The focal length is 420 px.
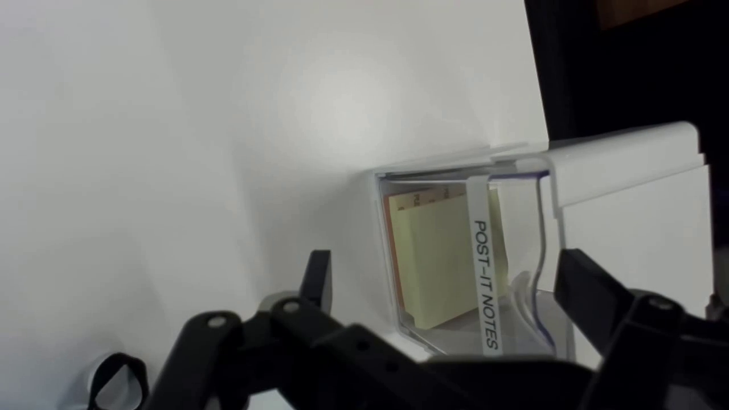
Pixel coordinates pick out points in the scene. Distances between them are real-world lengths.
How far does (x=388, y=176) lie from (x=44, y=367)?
0.192 meters

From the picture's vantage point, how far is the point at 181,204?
0.690 feet

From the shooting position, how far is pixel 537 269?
0.536 feet

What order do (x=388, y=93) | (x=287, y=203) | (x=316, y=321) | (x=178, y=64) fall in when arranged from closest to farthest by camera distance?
(x=316, y=321), (x=178, y=64), (x=287, y=203), (x=388, y=93)

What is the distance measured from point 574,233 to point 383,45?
173mm

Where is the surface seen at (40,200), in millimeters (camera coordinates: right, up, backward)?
(-142, 3, -181)

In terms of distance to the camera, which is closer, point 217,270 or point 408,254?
point 217,270

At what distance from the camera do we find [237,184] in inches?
8.82

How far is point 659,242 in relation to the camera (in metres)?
0.184

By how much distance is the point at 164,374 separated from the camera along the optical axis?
3.56 inches

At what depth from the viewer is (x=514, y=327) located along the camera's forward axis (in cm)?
17.6

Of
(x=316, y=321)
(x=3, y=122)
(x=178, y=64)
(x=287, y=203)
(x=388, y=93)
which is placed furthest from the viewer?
(x=388, y=93)

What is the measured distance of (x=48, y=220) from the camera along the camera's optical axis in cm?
18.3

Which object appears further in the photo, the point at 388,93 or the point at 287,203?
the point at 388,93

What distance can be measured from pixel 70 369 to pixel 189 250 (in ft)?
0.237

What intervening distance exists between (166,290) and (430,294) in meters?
0.144

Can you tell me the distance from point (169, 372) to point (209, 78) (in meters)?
0.165

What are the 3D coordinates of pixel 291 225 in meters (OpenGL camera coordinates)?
(-0.044, -0.010, -0.241)

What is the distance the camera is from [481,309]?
189 mm

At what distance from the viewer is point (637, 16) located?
1.400 metres

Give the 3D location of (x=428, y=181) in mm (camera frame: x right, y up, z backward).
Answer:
(31, 14, -217)

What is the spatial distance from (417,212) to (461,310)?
0.067m

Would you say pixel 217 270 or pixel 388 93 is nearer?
pixel 217 270
